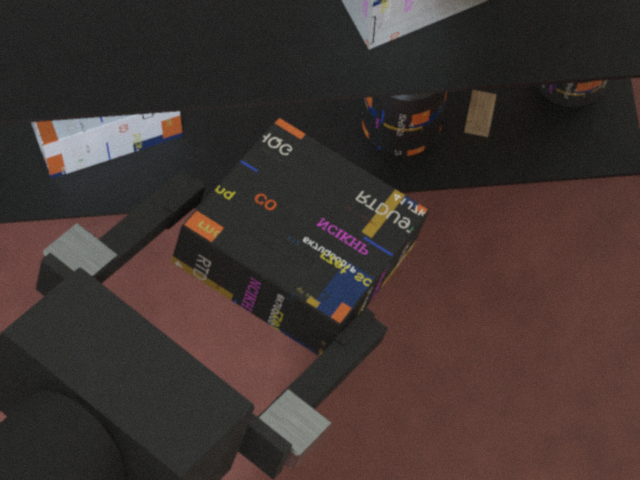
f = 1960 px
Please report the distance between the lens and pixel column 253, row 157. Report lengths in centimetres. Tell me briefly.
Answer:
The camera is 84.4 centimeters from pixel column 253, row 157.
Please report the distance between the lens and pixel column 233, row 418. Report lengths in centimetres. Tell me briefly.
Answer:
The camera is 74.7 centimeters from pixel column 233, row 418.
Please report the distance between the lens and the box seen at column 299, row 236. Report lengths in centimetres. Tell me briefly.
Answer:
The camera is 82.4 centimeters from the box seen at column 299, row 236.
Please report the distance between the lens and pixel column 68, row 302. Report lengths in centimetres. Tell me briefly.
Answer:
The camera is 76.2 centimeters from pixel column 68, row 302.
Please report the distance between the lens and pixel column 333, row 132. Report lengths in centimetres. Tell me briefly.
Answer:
The camera is 171.5 centimeters from pixel column 333, row 132.
